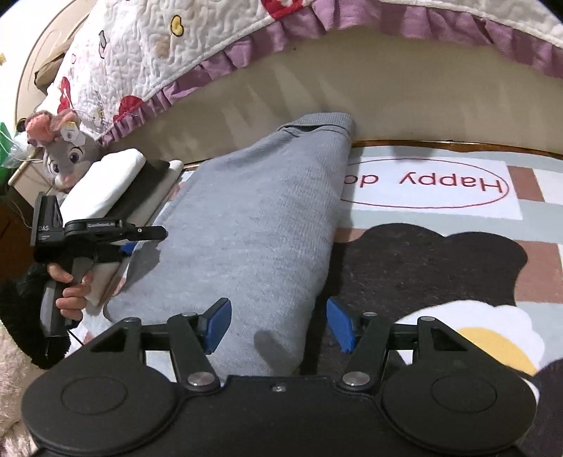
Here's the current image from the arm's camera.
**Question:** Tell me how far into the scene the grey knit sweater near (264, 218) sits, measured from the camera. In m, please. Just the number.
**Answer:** 0.248

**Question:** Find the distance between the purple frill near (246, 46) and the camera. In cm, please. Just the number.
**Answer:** 31.5

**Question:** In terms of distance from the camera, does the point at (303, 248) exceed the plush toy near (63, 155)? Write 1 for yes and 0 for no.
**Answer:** 0

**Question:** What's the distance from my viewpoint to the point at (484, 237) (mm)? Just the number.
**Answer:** 208

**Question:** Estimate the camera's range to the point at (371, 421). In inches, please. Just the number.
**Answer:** 1.7

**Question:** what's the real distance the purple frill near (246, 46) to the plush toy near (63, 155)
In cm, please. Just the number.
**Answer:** 68.0

